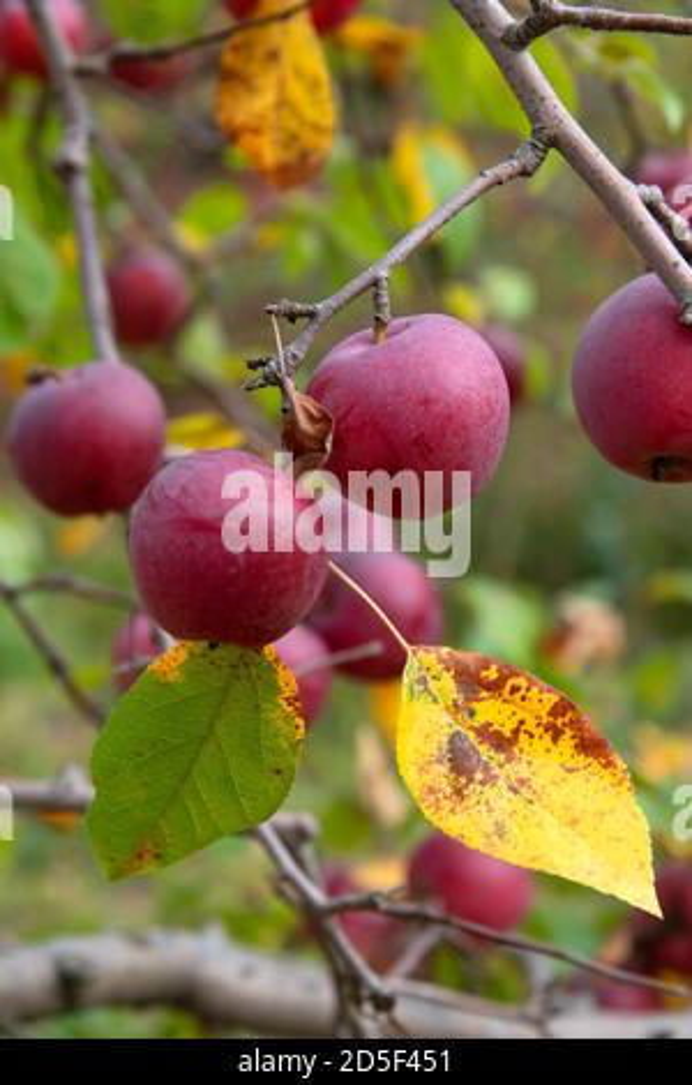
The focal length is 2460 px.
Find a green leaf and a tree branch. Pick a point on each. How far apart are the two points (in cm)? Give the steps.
Green leaf: at (192, 756), depth ≈ 75.1 cm
Tree branch: at (390, 262), depth ≈ 67.1 cm
Difference in the image plane ≈ 15.3 cm
Depth difference = 75.1 - 67.1 = 8.0 cm
Distance = √(difference in the image plane² + depth difference²) = √(15.3² + 8.0²) = 17.3 cm
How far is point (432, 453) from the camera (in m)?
0.694
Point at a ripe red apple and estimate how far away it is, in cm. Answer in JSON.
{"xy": [416, 402], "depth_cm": 68.9}
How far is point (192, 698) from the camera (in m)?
0.738
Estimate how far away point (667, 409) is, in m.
0.723
